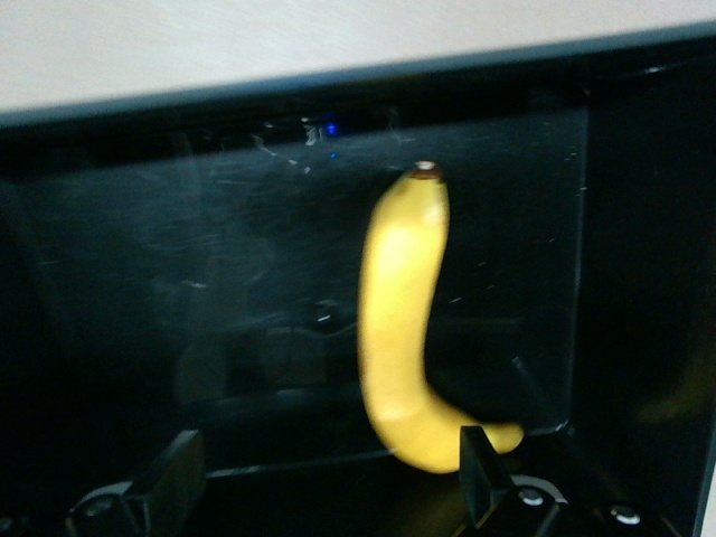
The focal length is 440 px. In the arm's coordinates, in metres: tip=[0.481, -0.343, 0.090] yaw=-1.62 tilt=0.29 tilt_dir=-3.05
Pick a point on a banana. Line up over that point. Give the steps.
Banana: at (403, 314)
Spot straight below the gripper: (336, 317)
Gap right in the picture ≈ 0.034 m
Gap up in the picture ≈ 0.019 m
Picture right, in the arm's axes = (cos(yaw), sin(yaw)) = (cos(-1.62), sin(-1.62)) = (-0.049, -0.999)
Picture up, in the arm's axes = (-sin(yaw), cos(yaw)) = (0.999, -0.049)
Move = gap right × picture right + gap up × picture up = 0.034 × (-0.049, -0.999) + 0.019 × (0.999, -0.049) = (0.017, -0.035) m
New position = tip + move = (0.481, -0.343) + (0.017, -0.035) = (0.498, -0.378) m
Distance to move = √(0.017² + (-0.035)²) = 0.039 m
Lined up before moving (within 0.02 m)? 0.039 ≥ 0.02, so no
